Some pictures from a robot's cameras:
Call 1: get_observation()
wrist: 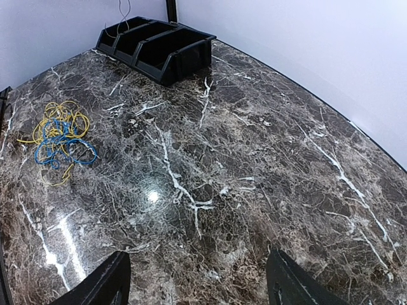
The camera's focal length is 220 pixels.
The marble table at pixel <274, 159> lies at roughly 34 cm from the camera.
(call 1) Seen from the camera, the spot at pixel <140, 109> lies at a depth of 43 cm.
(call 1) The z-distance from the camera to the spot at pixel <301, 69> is 48 cm.
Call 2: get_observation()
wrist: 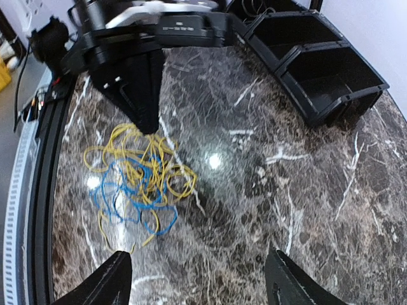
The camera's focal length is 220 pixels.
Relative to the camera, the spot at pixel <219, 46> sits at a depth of 13 cm.
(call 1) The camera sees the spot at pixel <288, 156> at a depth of 34 cm.
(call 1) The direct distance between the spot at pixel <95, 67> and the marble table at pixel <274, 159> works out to 56 cm.
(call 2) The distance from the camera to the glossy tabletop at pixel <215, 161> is 31 cm.
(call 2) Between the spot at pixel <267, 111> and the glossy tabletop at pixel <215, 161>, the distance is 13 cm.
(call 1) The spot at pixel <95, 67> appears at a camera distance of 57 cm.
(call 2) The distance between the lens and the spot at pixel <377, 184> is 27 cm.
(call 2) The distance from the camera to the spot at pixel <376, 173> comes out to 28 cm.
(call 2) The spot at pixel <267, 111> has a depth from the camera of 35 cm.
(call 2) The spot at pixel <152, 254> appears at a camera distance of 26 cm.
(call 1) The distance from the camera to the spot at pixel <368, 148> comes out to 35 cm.
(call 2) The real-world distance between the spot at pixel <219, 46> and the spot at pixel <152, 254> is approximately 25 cm.
